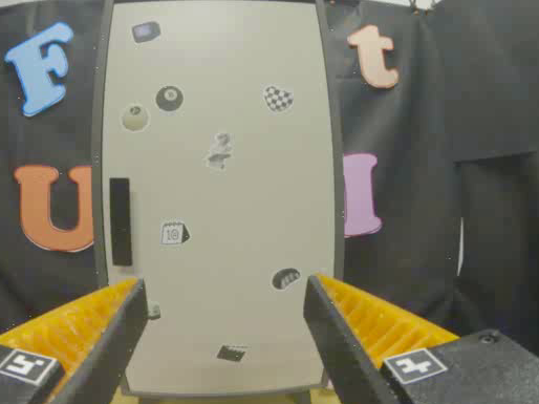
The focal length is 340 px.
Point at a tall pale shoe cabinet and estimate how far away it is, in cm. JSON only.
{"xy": [220, 194], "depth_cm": 49.0}
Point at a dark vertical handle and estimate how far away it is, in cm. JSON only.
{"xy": [121, 221], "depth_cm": 46.8}
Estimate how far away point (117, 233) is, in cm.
46.5
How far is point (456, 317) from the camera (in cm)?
89.6
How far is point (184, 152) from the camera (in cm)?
49.7
